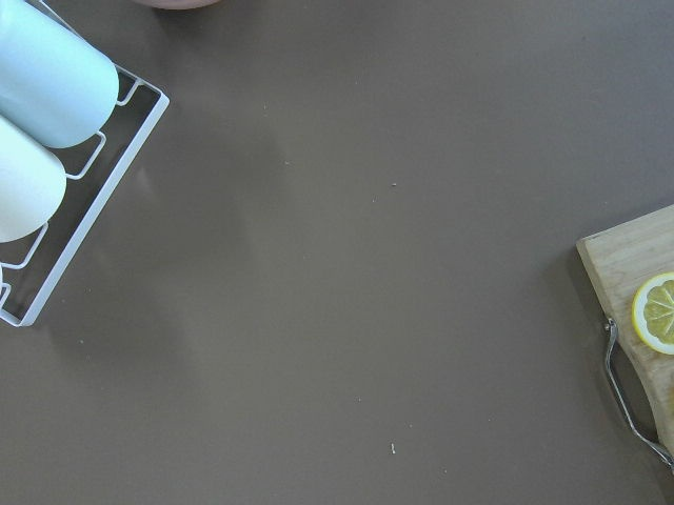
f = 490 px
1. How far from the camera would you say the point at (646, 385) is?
35.7 centimetres
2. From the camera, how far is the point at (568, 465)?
36.2 centimetres
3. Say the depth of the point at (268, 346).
38.7 centimetres
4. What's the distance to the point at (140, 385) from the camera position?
39.1 centimetres
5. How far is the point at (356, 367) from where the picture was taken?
38.0 centimetres
